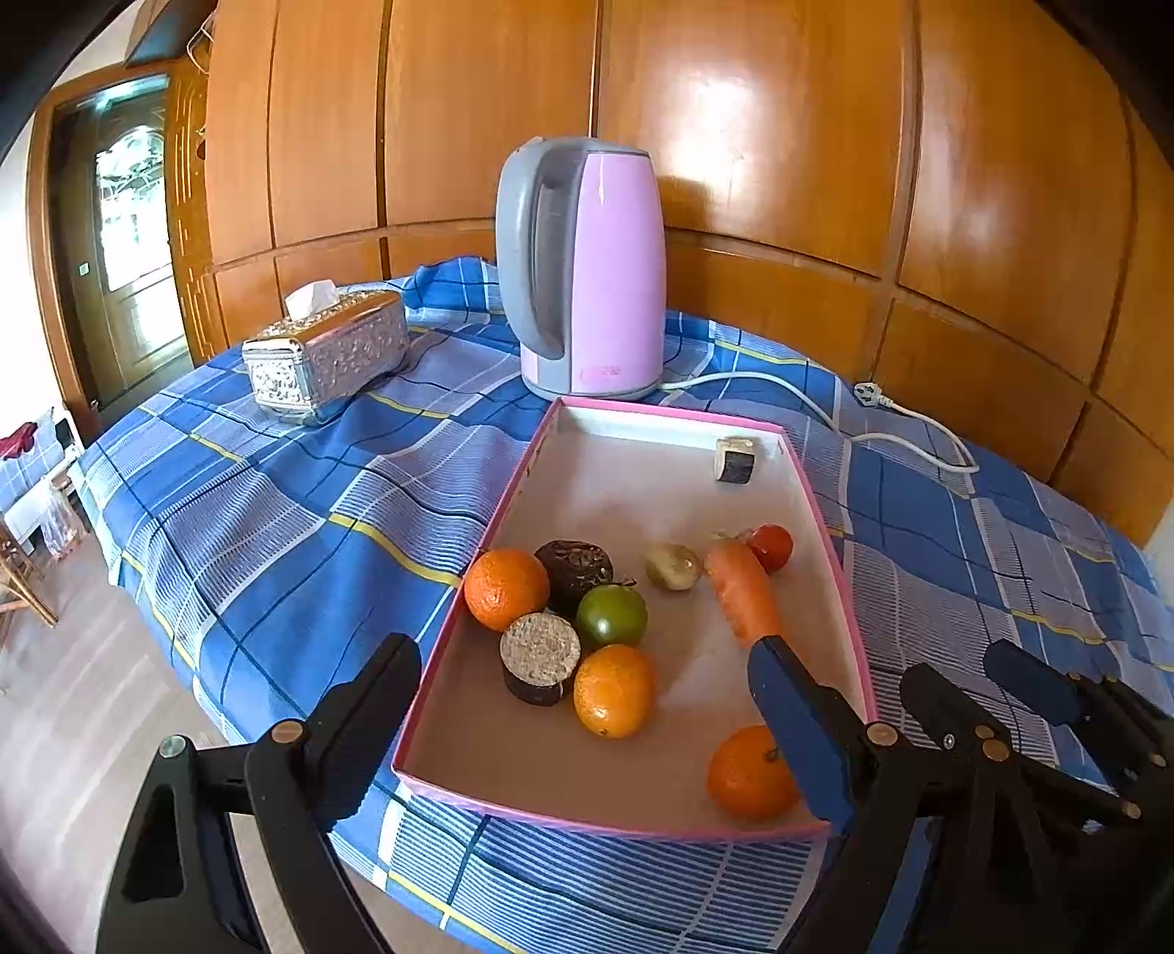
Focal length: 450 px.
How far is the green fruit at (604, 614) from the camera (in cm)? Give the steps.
Physical size ≈ 3.2 cm
Opposite edges: (576, 615), (647, 614)
Size in the image = sqrt((647 - 576)^2 + (615 - 614)^2) = 71 px
Distance from the camera = focal length * physical size / size in the image = 450 * 3.2 / 71 = 20.3 cm
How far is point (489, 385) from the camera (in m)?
0.440
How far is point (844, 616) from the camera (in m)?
0.195
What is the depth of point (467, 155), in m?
0.494
